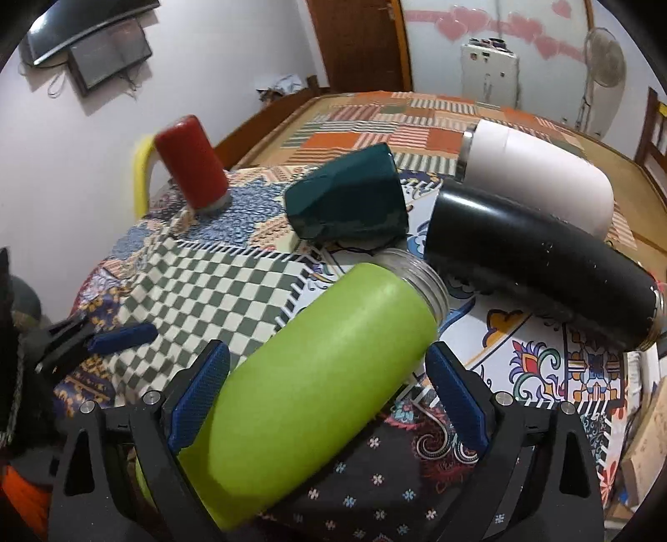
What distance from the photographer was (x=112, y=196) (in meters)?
0.818

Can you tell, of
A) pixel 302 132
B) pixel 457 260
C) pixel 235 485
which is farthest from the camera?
pixel 302 132

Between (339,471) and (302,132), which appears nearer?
(339,471)

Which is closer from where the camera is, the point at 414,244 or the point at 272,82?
the point at 414,244

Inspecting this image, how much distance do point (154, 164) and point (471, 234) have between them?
4.495ft

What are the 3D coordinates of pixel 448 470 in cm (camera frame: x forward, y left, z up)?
(9.6, -6.5, -10.3)

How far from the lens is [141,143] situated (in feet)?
2.852

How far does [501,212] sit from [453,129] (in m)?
0.762

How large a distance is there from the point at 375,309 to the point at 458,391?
4.9cm

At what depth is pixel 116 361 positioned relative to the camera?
7.07 inches

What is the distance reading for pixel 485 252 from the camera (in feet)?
0.411

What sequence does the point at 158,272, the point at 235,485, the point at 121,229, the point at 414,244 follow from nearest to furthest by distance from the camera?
the point at 235,485 < the point at 414,244 < the point at 158,272 < the point at 121,229

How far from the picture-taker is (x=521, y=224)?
0.111 m

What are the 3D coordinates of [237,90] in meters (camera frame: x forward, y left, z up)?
(1.316, 0.592, 1.238)

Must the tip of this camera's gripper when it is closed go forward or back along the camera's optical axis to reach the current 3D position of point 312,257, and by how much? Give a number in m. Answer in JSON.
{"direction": "forward", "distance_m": 0.082}

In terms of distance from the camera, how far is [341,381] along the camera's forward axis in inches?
3.73

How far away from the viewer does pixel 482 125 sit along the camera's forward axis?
14.6cm

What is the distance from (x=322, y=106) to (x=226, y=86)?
0.806 m

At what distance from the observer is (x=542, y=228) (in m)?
0.105

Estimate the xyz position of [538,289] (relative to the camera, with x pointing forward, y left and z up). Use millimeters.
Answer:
(113, -125, -8)

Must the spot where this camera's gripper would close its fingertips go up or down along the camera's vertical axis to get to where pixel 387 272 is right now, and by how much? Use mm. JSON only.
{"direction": "up", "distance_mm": 38}

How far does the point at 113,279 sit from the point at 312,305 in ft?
1.535

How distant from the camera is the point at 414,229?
0.673 feet

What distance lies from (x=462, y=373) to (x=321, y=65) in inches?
116.43

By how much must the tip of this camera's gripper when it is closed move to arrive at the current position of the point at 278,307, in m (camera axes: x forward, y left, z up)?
(0.058, 0.036, 0.014)

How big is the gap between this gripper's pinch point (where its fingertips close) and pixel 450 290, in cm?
9.5

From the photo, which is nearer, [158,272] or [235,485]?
[235,485]
